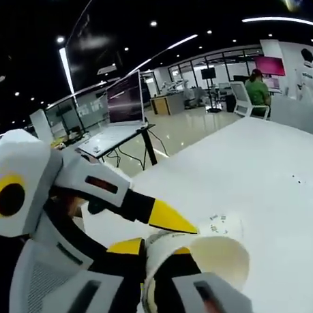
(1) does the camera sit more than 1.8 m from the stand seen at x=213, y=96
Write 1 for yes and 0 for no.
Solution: 1
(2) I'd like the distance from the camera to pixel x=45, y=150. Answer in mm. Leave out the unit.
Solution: 73
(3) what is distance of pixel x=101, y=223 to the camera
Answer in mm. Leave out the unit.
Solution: 366
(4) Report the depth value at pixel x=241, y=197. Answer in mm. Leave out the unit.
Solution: 328
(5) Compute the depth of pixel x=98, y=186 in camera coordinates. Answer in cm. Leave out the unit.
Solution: 10.0
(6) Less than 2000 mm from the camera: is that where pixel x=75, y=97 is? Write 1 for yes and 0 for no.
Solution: 0
